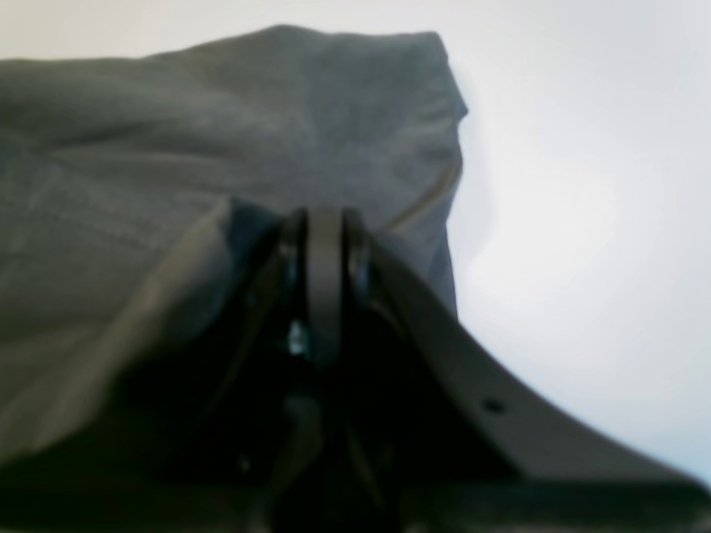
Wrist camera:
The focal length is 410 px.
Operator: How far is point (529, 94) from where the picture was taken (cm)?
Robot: About 16.3 cm.
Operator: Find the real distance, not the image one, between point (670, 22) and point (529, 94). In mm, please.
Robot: About 64 mm.
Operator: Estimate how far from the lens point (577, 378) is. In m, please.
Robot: About 0.152 m.
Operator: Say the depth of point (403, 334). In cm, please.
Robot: About 7.2 cm.
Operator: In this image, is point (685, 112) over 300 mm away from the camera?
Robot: No.
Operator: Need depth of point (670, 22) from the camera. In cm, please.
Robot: About 16.7 cm.
